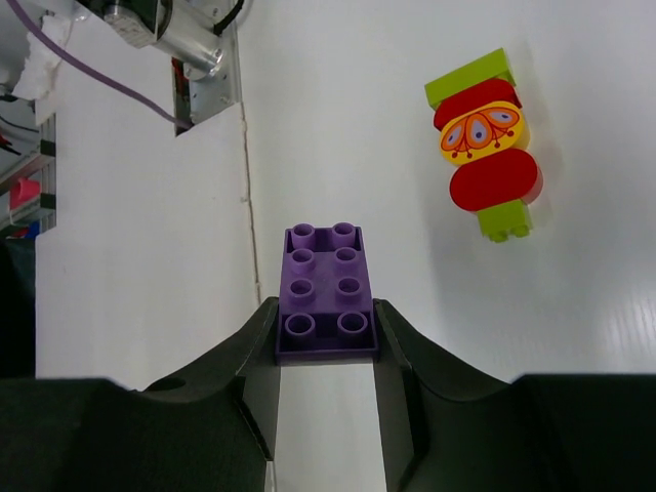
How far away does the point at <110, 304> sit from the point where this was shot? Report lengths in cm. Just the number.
63.1
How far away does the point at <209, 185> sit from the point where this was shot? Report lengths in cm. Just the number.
51.5
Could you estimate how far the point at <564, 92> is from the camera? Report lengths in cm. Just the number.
30.0
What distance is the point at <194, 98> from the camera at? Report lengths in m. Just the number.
0.541
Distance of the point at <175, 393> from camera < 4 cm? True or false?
False.
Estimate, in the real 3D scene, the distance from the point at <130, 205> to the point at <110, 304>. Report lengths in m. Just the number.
0.161
